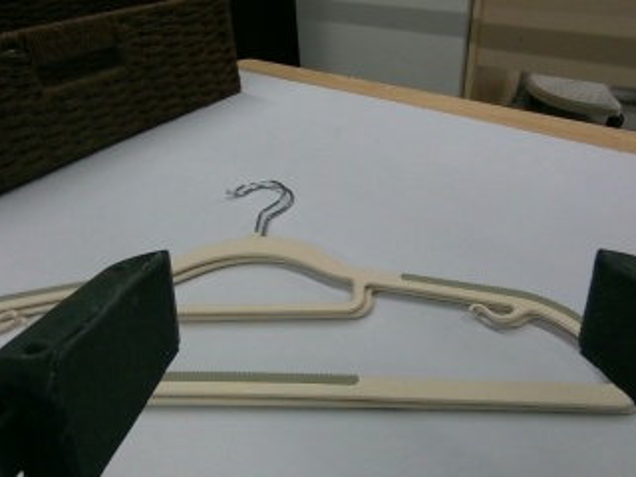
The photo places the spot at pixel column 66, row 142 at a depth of 0.426 m.
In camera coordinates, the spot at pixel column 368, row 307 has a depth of 0.254 m.
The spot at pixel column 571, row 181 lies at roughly 0.338 m from the camera.
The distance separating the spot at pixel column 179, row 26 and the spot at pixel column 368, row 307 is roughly 0.389 m.
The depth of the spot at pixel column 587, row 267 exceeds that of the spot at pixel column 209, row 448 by 0.064 m.
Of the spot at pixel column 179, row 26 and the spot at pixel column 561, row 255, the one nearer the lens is the spot at pixel column 561, row 255.
